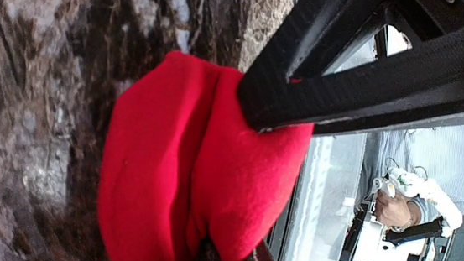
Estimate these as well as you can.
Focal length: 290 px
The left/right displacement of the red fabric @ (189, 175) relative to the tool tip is 1.2 cm left.
